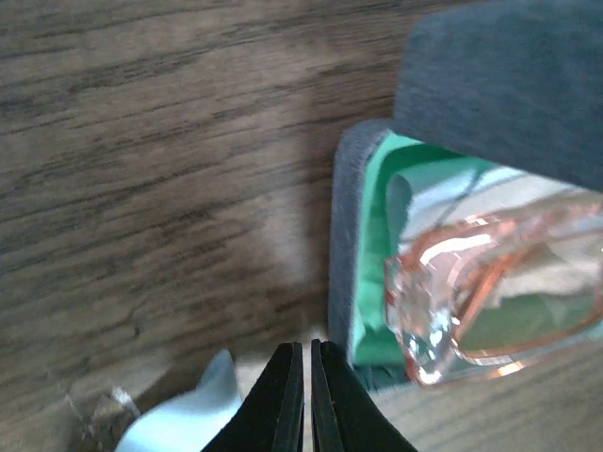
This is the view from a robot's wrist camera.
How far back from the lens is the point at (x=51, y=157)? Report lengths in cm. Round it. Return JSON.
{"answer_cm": 7}
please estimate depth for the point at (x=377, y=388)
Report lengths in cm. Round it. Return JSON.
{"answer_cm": 9}
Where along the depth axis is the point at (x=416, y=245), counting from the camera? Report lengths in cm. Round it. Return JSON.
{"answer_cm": 8}
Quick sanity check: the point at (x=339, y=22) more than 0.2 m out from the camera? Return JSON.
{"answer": false}
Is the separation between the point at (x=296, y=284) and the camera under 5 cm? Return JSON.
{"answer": false}
